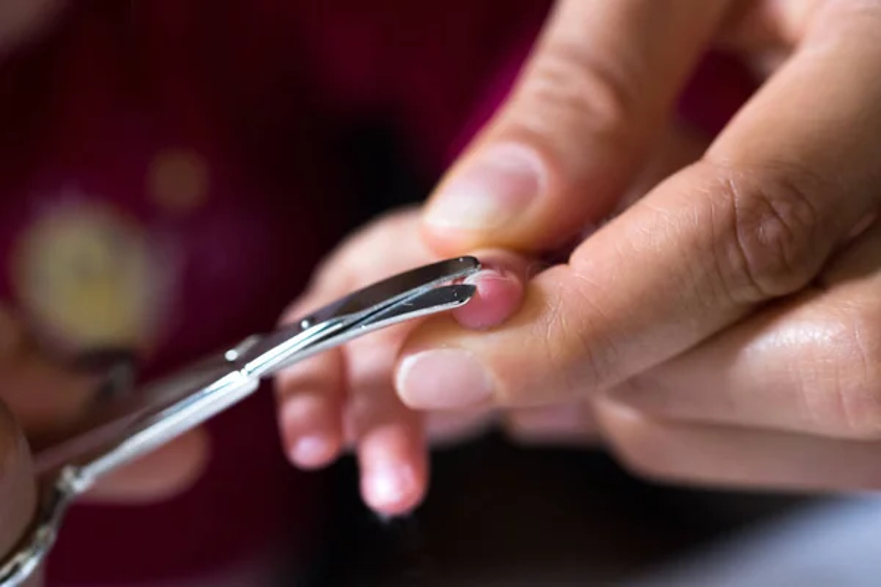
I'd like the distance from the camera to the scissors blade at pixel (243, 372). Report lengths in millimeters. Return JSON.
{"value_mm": 159}
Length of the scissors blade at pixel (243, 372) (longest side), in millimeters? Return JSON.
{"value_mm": 56}
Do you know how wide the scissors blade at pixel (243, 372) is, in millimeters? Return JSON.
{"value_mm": 5}
